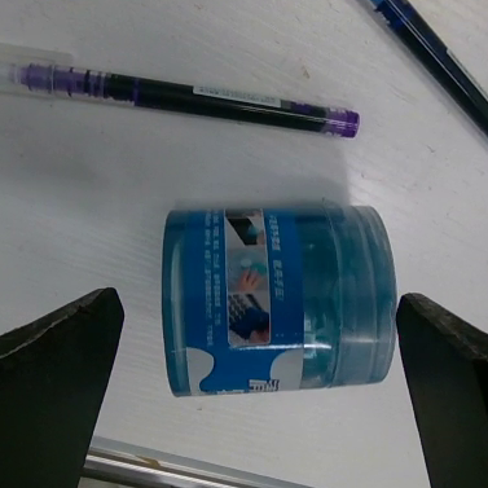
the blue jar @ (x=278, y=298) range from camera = 15 cm
